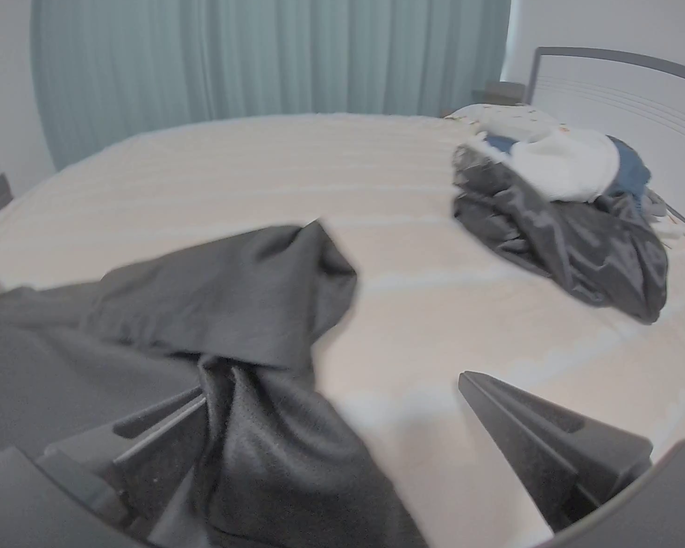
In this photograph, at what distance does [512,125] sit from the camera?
58.3cm

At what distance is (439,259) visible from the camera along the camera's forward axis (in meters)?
0.17

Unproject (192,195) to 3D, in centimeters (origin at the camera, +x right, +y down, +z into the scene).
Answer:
(-18.4, -9.4, 25.7)

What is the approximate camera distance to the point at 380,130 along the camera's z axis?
0.57 meters

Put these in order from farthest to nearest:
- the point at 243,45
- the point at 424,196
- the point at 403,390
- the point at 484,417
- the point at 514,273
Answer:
the point at 243,45
the point at 424,196
the point at 514,273
the point at 403,390
the point at 484,417

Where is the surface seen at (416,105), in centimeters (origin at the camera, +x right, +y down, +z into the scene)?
(42.7, -96.0, 116.6)

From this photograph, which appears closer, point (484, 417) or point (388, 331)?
point (484, 417)

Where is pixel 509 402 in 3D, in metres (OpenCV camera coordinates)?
(0.053, 0.042, 0.063)

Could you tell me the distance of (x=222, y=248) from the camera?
0.394 ft

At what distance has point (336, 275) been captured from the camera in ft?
0.46

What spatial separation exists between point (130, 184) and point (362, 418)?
466mm

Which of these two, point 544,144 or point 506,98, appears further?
point 506,98

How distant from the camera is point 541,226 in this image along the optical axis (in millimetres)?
154

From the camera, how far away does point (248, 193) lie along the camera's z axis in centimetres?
25.5

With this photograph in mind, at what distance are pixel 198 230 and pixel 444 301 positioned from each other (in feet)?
0.69

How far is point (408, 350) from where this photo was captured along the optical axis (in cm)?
12.0

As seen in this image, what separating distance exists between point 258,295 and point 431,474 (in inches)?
4.06

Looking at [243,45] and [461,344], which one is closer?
[461,344]

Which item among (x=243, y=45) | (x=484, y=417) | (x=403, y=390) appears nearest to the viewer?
(x=484, y=417)

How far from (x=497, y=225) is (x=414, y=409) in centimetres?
15.9

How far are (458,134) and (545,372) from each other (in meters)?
0.72

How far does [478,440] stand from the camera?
8.5cm

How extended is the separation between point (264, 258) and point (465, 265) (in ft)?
0.46
